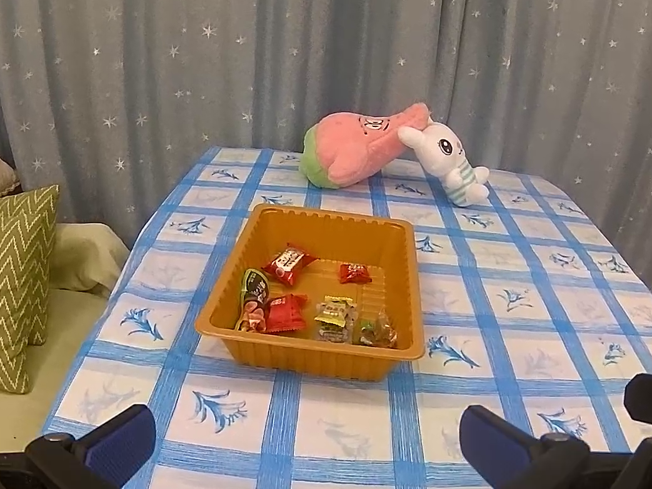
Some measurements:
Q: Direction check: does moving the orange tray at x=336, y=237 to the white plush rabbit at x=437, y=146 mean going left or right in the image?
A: right
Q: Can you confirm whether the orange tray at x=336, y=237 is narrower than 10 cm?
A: no
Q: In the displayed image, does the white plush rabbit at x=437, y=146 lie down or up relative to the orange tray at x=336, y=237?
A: up
